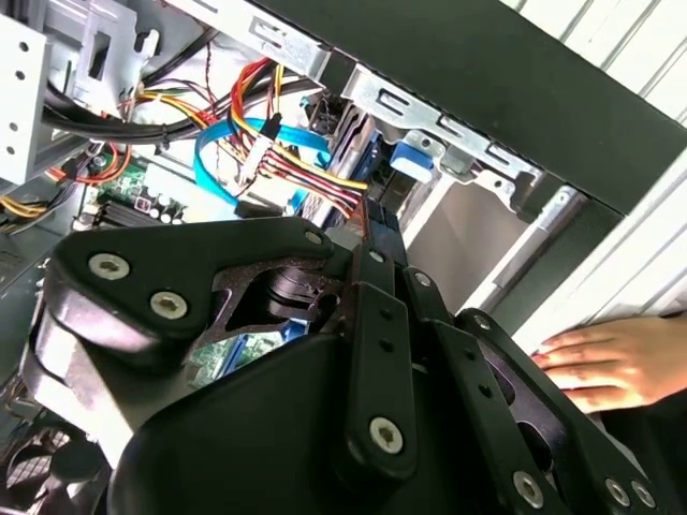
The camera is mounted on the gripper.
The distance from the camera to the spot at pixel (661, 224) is 37 centimetres.
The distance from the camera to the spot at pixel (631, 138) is 15 centimetres.
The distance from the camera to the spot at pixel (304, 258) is 11 centimetres.
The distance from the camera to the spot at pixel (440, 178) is 18 centimetres.
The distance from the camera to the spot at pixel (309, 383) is 8 centimetres.
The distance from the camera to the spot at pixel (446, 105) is 14 centimetres.
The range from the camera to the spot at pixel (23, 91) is 15 centimetres.
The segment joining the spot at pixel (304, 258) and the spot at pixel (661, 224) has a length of 39 centimetres.
